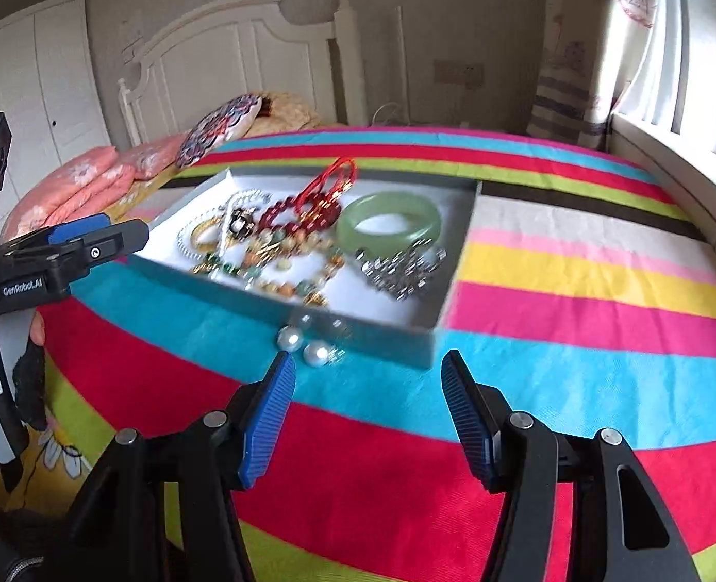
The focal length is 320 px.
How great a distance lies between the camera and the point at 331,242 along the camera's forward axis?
0.766ft

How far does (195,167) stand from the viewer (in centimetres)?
50.1

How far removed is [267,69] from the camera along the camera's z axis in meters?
1.036

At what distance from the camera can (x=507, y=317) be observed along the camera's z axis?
0.576ft

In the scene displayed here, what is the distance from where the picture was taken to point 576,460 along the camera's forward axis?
0.200ft

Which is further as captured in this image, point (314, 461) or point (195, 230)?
point (195, 230)

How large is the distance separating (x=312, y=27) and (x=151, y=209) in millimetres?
993

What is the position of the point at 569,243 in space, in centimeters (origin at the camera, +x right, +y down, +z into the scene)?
(17.5, -3.8, 22.0)

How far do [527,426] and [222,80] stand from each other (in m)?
1.579

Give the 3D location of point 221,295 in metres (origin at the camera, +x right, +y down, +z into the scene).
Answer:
(-0.089, 0.003, 0.195)

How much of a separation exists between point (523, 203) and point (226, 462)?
30.9 centimetres

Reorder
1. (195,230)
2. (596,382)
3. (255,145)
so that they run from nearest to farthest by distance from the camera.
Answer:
1. (596,382)
2. (195,230)
3. (255,145)

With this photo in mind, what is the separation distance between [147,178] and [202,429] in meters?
1.445

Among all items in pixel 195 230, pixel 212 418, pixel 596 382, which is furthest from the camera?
pixel 195 230

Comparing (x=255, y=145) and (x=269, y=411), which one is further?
(x=255, y=145)

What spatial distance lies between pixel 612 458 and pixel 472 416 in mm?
42

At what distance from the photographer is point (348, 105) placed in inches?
41.46

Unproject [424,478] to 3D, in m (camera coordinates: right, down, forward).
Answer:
(0.028, 0.081, 0.118)

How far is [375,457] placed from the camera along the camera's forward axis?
12.8 cm

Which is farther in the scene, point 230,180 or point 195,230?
point 230,180

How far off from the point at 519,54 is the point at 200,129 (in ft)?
3.826

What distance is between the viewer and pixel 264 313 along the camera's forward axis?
18.7 centimetres

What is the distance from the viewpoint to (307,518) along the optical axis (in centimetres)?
10.9
